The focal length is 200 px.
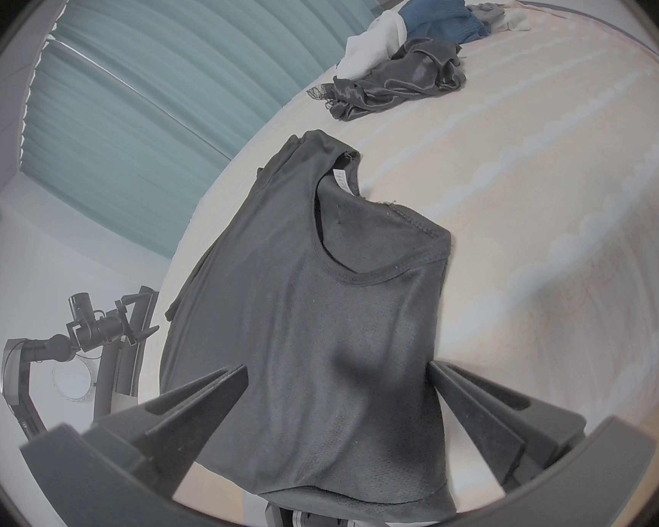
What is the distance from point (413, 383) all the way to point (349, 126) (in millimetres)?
338

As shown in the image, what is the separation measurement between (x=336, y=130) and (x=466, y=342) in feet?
1.129

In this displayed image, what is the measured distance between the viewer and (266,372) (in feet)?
0.530

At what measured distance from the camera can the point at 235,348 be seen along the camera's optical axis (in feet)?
0.678

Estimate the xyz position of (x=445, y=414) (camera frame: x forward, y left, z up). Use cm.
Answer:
(7.5, -5.9, -7.6)

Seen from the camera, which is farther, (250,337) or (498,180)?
(250,337)

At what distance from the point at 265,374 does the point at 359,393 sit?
9.7cm

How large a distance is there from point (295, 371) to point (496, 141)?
0.814ft

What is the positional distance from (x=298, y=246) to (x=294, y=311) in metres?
0.072

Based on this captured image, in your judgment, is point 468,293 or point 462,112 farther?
point 462,112

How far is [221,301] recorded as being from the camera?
280mm

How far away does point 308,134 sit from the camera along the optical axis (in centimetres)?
28.8

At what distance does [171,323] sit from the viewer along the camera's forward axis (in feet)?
1.383

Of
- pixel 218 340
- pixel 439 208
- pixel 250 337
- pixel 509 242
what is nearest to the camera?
pixel 509 242

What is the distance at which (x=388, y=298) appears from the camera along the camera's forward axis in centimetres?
12.0

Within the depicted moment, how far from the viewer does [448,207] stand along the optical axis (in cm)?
12.3

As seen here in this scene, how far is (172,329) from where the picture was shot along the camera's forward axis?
397 millimetres

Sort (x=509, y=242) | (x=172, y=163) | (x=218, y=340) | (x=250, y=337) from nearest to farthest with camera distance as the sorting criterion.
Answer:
(x=509, y=242), (x=250, y=337), (x=218, y=340), (x=172, y=163)

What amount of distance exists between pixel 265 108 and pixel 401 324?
1.668 meters

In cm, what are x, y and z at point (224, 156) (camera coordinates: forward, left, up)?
(141.2, 87.3, 88.8)

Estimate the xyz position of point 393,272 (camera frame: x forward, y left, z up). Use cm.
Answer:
(12.6, -4.2, -0.6)

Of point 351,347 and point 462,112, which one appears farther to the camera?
point 462,112

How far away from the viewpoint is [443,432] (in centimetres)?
7.1
